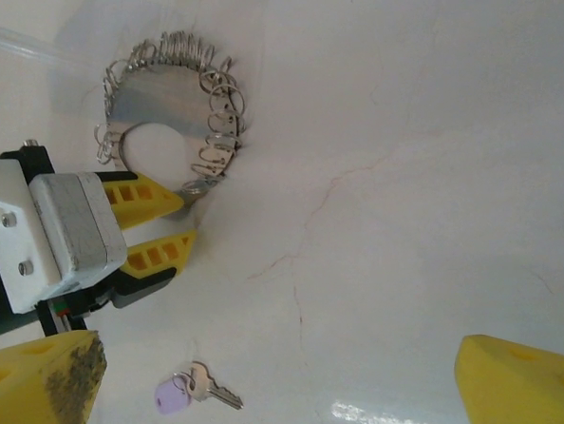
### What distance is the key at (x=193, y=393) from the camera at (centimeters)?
About 25.8 cm.

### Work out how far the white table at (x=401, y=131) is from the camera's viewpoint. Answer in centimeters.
About 16.8 cm.

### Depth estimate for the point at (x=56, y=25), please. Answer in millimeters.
Looks like 436 mm.

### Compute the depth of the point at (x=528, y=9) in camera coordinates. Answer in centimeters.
Close to 13.8 cm.

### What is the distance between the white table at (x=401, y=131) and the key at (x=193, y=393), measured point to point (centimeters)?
My estimate is 21.9 cm.

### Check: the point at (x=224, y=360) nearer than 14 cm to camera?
Nope

